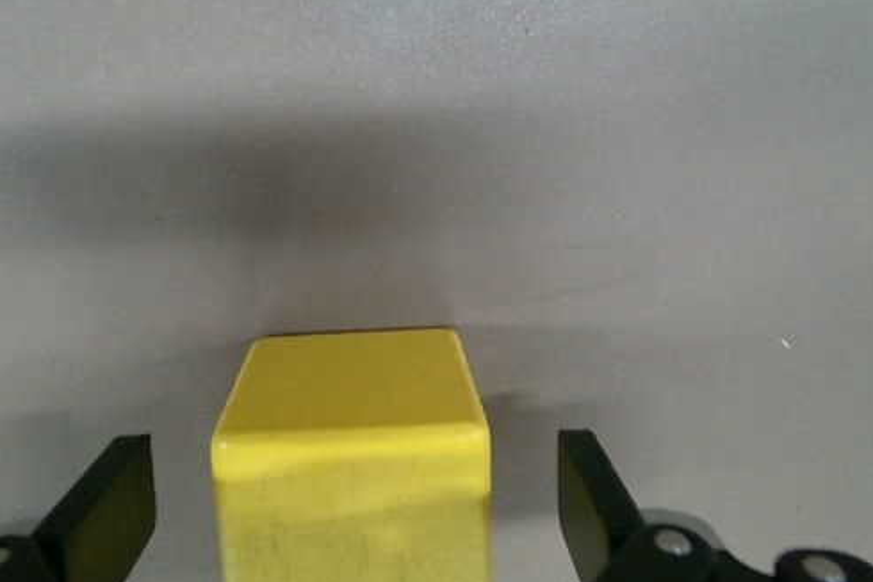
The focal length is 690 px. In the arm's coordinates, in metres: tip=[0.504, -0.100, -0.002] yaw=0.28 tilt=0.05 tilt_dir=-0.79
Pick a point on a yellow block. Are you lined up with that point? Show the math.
Yellow block: at (351, 458)
Going straight down, the gripper lands at: (356, 445)
Gap right in the image ≈ 0.002 m
Gap up in the image ≈ 0.020 m
Image right, in the arm's axes = (cos(yaw), sin(yaw)) = (cos(0.28), sin(0.28)) = (0.961, 0.276)
Image up, in the arm's axes = (-sin(yaw), cos(yaw)) = (-0.276, 0.961)
Move = gap right * image right + gap up * image up = 0.002 * (0.961, 0.276) + 0.020 * (-0.276, 0.961) = (-0.004, 0.020) m
Goal = tip + move = (0.504, -0.100) + (-0.004, 0.020) = (0.500, -0.080) m
Distance to move = sqrt((-0.004)^2 + 0.020^2) = 0.02040 m
Lined up (within 0.02 m)? 0.02040 >= 0.02, so no
